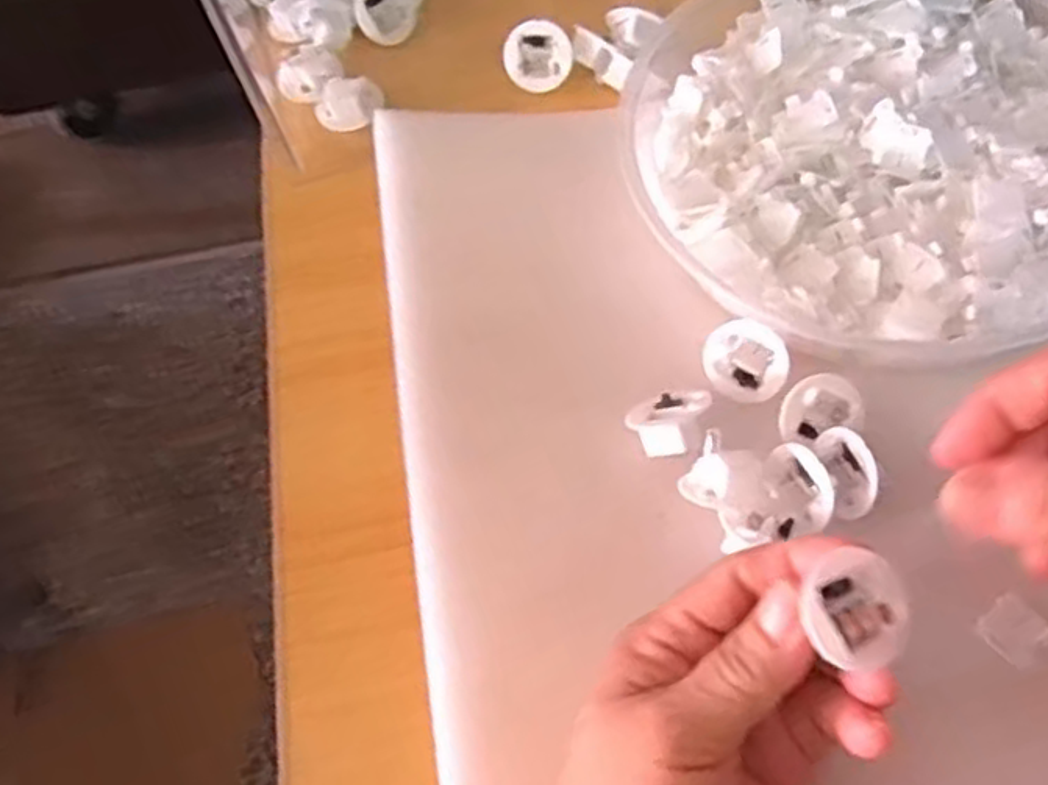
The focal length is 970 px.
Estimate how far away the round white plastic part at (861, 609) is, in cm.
27.5
